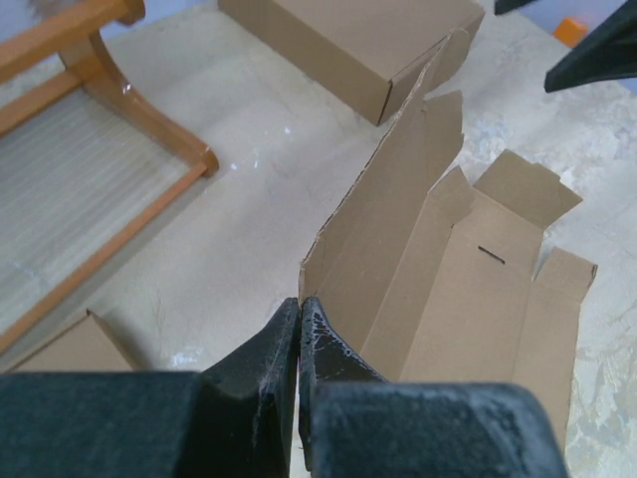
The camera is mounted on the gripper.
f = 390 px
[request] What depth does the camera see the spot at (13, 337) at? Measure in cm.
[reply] 26.6 centimetres.
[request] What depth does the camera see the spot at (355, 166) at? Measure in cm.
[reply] 39.7 centimetres.
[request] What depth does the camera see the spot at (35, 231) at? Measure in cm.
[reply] 32.8 centimetres.
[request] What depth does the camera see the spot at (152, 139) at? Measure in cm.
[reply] 38.1 centimetres.
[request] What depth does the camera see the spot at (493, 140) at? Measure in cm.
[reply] 43.5 centimetres.
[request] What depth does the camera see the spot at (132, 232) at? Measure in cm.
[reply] 31.0 centimetres.
